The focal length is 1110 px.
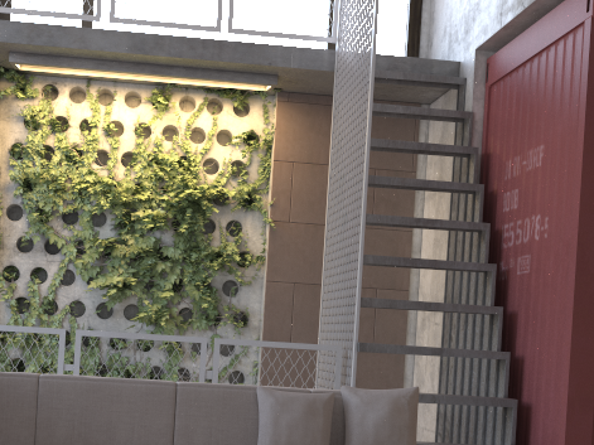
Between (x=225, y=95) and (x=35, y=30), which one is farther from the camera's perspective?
(x=225, y=95)

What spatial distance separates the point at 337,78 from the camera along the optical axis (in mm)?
8406

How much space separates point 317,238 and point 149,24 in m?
2.23

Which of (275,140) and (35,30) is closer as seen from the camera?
(35,30)

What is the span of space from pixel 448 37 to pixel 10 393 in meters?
5.50

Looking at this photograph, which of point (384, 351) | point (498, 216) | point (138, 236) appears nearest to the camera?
point (384, 351)

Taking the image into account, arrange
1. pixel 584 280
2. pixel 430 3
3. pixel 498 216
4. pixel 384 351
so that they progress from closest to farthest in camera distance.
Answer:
pixel 584 280, pixel 384 351, pixel 498 216, pixel 430 3

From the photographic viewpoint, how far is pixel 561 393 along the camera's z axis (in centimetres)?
640

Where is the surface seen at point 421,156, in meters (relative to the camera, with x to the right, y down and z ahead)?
(1.05, -0.54, 9.52)

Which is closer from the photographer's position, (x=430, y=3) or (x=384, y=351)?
(x=384, y=351)

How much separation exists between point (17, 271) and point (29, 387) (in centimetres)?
458

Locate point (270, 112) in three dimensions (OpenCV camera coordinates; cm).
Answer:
(-23, -92, 953)

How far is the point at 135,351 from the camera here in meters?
9.16

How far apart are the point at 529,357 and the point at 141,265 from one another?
11.7 ft

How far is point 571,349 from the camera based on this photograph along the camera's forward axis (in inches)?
250

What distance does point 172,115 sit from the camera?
30.9ft

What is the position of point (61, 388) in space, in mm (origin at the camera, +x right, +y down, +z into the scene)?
(-1058, 744, 4878)

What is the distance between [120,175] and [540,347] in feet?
13.2

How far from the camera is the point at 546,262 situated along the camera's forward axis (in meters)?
6.90

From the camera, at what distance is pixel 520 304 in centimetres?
728

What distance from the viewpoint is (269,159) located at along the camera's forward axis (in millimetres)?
9466

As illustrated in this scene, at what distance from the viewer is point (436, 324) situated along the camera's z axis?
877 centimetres

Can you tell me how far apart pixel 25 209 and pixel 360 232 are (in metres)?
3.32
